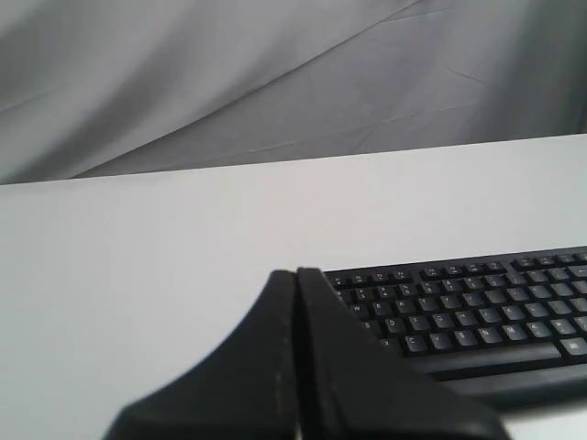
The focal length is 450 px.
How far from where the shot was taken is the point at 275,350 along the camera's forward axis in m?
0.077

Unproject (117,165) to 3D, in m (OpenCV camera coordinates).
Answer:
(-0.357, -0.070, 0.930)

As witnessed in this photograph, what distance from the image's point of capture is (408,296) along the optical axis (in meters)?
0.361

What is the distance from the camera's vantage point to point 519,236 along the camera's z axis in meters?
0.475

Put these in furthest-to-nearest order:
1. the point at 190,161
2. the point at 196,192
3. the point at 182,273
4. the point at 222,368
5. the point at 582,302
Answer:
the point at 190,161 → the point at 196,192 → the point at 182,273 → the point at 582,302 → the point at 222,368

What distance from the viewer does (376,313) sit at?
348mm

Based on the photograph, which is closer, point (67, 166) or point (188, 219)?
point (188, 219)

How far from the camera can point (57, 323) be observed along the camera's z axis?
39.5 centimetres

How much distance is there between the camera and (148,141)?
0.917 metres

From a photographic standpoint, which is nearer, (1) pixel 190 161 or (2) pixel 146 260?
(2) pixel 146 260

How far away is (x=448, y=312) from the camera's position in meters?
0.348

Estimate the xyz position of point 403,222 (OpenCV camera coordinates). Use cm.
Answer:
(12.4, 2.5, 50.4)

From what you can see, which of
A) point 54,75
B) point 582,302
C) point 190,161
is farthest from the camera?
point 190,161

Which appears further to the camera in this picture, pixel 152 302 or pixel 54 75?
pixel 54 75

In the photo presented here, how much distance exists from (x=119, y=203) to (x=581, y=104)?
3.349 ft

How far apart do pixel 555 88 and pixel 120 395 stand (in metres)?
1.075

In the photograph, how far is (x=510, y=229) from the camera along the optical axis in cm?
48.5

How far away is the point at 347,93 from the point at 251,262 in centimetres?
61.9

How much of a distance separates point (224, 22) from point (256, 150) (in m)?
0.275

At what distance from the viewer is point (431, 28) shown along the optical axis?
946 mm

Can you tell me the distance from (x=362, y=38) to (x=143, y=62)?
434mm

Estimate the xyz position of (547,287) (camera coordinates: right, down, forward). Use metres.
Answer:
(0.207, 0.071, 0.370)

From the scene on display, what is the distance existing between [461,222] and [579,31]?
740 mm
